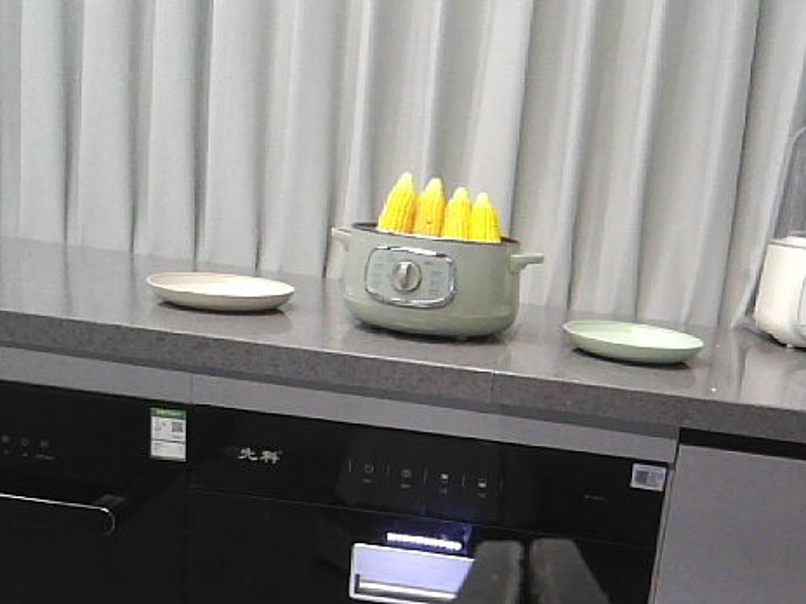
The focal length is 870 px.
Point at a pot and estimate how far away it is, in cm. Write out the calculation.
Pixel: (422, 285)
Edges: (345, 274), (518, 291)
Span in pixels = sqrt((518 - 345)^2 + (291 - 274)^2) = 174 px
True span: about 23.3 cm
Depth = focal length * true span / span in pixels = 870 * 23.3 / 174 = 116.5 cm
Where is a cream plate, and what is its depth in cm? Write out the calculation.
Pixel: (659, 347)
Edges: (568, 334), (699, 350)
Span in pixels = sqrt((699 - 568)^2 + (350 - 334)^2) = 132 px
True span: about 17.6 cm
Depth = focal length * true span / span in pixels = 870 * 17.6 / 132 = 116.0 cm
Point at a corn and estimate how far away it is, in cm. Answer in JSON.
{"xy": [400, 207], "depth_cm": 123.8}
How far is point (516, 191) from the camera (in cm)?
159.5
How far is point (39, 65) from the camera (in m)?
1.61
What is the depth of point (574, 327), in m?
1.24
